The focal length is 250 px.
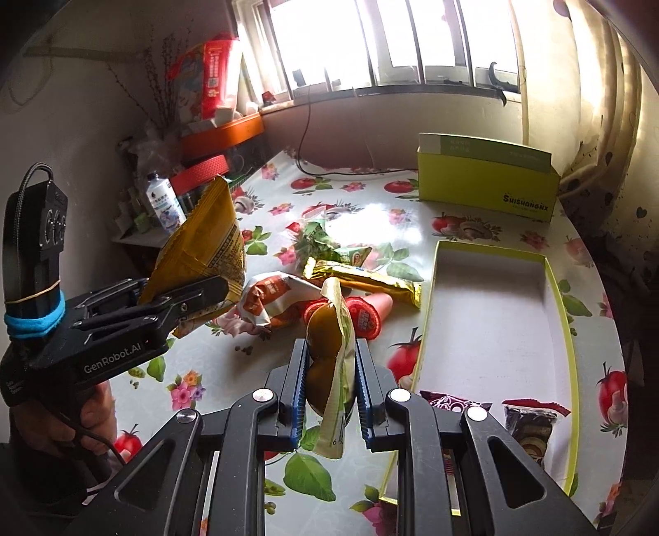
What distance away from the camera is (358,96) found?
59.2 centimetres

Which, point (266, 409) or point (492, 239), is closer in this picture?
point (266, 409)

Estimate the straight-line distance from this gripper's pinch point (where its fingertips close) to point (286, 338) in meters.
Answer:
0.156

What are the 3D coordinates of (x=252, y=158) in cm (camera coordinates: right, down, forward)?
(-26.3, -42.3, 77.7)

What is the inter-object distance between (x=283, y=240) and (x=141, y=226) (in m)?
0.641

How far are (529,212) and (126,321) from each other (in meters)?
0.548

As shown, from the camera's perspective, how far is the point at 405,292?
26.8 centimetres

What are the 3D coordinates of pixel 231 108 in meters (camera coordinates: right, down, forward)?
(-0.293, -0.516, 0.592)

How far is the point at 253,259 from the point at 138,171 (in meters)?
0.667

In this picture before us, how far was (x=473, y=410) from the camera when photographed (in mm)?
65

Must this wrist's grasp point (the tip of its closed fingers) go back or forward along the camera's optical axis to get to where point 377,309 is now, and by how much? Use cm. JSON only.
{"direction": "forward", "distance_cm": 11.3}

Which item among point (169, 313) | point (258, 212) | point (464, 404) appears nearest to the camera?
point (169, 313)

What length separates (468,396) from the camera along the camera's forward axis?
0.182 metres

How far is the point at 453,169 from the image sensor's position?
0.373 m

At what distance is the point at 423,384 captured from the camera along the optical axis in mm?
203

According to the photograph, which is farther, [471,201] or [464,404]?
[471,201]

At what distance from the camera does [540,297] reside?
227 millimetres

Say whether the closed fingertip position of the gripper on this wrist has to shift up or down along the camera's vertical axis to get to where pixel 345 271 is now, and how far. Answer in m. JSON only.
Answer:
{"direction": "up", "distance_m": 0.047}

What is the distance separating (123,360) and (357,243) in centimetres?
33.8

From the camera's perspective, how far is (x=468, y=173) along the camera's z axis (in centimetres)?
36.4

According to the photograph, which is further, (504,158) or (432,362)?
(504,158)

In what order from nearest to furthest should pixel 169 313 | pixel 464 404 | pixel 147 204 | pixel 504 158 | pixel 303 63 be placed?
pixel 169 313
pixel 464 404
pixel 504 158
pixel 303 63
pixel 147 204

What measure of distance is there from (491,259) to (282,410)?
300 millimetres

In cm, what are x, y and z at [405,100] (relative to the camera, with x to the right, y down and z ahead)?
(21.2, -49.7, 54.7)

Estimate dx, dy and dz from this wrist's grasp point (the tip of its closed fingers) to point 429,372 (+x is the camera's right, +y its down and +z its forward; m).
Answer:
(0.092, 0.048, 0.080)

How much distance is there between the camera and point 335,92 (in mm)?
607

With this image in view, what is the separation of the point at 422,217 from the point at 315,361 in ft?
1.207
